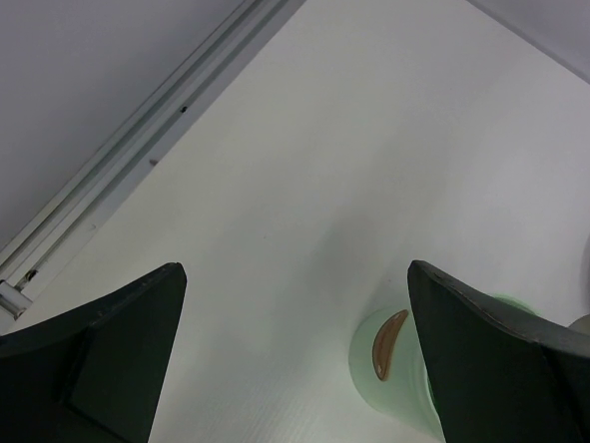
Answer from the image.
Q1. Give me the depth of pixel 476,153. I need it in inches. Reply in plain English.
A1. From the viewpoint of this photo, pixel 476,153 is 18.4 inches away.

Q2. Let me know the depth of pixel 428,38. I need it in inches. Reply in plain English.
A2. From the lens, pixel 428,38 is about 19.9 inches away.

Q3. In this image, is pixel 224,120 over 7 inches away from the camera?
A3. yes

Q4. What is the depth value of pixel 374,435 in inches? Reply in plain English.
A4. Pixel 374,435 has a depth from the camera of 14.3 inches.

